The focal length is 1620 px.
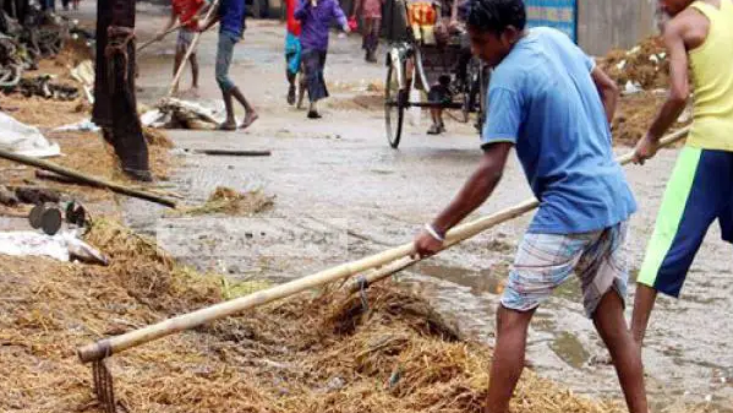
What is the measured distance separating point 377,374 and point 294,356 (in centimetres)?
62

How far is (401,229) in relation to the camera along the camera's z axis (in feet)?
36.1

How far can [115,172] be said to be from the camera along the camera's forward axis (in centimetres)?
1291

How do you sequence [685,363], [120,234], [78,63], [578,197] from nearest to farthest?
1. [578,197]
2. [685,363]
3. [120,234]
4. [78,63]

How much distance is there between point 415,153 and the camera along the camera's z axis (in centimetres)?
1614

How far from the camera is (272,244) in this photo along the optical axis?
10293 millimetres

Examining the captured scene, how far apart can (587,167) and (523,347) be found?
0.65m

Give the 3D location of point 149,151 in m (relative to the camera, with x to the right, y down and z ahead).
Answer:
(-2.04, -0.52, 15.31)

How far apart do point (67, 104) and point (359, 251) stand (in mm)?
10332

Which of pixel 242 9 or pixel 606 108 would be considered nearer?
pixel 606 108

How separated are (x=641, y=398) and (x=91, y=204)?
636cm

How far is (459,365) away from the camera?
6.50 metres

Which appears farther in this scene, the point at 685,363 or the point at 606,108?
the point at 685,363

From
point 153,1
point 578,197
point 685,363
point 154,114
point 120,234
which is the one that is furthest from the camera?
point 153,1

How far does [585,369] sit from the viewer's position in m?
7.20

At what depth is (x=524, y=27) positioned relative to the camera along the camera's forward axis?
18.3 feet

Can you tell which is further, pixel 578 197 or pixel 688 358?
pixel 688 358

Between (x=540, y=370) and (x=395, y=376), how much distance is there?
0.93 meters

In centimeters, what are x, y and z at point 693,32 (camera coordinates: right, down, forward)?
(144, -77, 711)

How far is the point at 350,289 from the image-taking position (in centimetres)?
744

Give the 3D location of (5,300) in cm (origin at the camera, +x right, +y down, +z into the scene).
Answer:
(-166, 43, 751)

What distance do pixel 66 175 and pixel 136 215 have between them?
581 mm

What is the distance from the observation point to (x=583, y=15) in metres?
28.2
